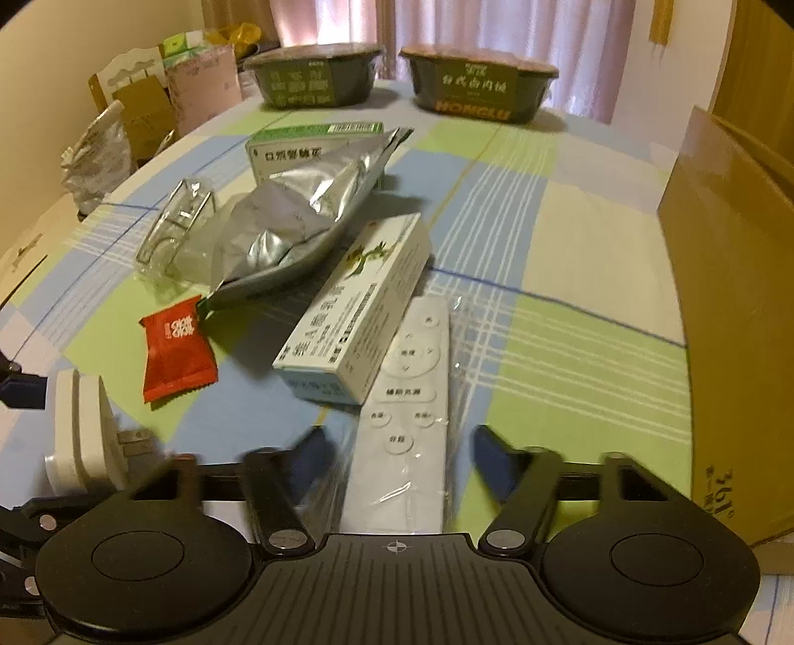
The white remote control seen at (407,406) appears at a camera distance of 0.163 m.
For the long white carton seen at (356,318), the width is 0.044 m.
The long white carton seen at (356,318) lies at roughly 0.172 m from the camera.
